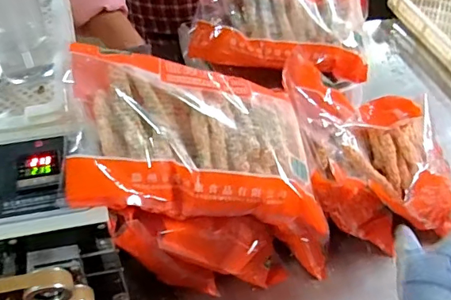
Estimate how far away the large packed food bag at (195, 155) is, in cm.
54.1
